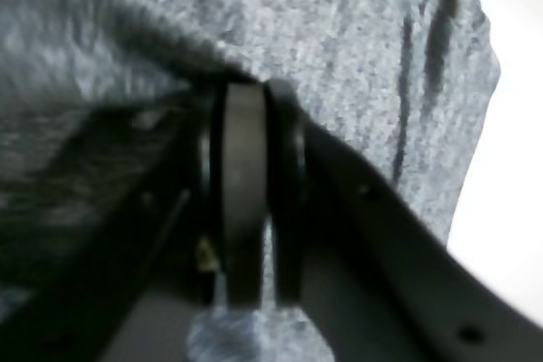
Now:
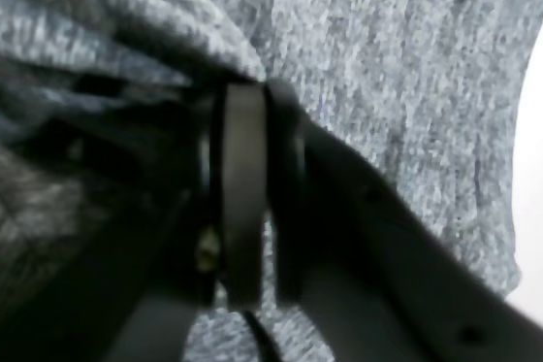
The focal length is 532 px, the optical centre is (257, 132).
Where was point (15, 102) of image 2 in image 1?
hidden
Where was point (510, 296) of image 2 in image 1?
out of view
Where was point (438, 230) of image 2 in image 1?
out of view
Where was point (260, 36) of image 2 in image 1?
hidden
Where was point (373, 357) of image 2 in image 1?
on the gripper
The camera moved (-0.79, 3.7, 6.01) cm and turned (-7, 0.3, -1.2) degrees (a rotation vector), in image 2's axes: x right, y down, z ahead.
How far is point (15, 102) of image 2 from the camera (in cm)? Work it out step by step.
In image 1: hidden, so can't triangulate
Depth by eye ≈ 11.3 cm
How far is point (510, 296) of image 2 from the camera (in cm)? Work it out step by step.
In image 1: out of view, so can't triangulate
Depth by eye ≈ 17.4 cm
